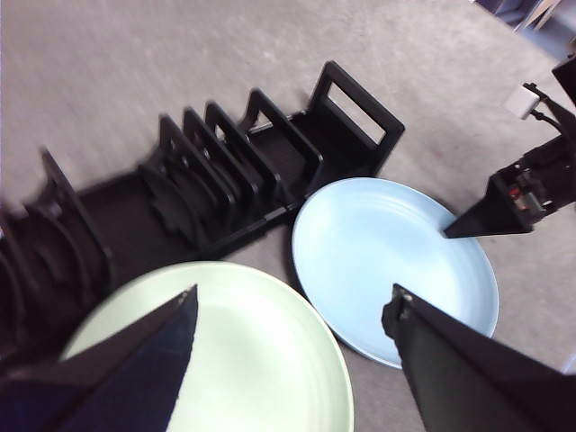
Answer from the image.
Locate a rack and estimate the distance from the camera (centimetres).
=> (x=224, y=180), 33.7 centimetres
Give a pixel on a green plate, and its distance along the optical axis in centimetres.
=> (x=224, y=350), 32.1 centimetres
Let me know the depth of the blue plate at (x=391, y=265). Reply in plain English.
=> 40.5 centimetres or so.
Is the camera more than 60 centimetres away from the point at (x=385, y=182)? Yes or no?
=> No
